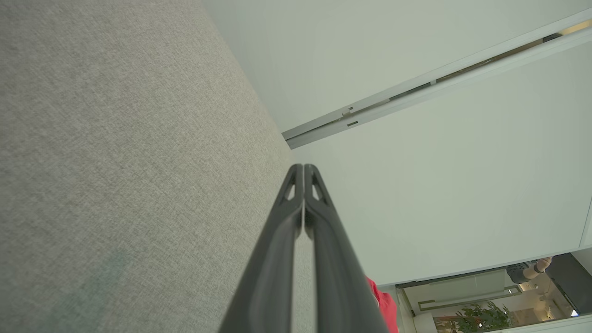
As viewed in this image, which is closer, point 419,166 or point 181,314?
point 181,314

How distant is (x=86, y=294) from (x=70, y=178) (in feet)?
0.221

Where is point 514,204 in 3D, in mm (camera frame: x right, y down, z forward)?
(847, 176, 839)

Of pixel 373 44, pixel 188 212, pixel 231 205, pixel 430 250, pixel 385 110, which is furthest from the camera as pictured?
pixel 430 250

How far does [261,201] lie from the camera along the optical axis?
295mm

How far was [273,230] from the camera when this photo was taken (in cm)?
6.8

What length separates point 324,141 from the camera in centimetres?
79.5

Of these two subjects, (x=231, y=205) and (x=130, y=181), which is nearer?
(x=130, y=181)

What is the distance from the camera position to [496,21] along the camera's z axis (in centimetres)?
54.5

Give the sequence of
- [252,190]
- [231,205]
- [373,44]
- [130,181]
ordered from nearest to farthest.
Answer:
1. [130,181]
2. [231,205]
3. [252,190]
4. [373,44]

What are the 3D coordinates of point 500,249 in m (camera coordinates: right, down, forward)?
(0.906, 0.405, 0.958)

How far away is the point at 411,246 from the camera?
3.369ft

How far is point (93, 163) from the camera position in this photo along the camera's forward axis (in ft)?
0.461

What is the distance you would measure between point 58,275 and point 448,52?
2.663 ft

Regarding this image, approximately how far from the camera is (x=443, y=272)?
3.494ft

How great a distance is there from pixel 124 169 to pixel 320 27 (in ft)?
2.014

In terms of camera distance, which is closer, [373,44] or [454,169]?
[373,44]

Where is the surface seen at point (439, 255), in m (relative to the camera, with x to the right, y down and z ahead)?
(0.676, 0.456, 1.041)

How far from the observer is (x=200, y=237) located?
19.5 centimetres

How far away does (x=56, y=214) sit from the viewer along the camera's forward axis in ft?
0.386

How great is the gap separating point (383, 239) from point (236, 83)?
96.5 centimetres

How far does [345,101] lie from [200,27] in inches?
19.55

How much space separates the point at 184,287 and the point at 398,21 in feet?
2.336
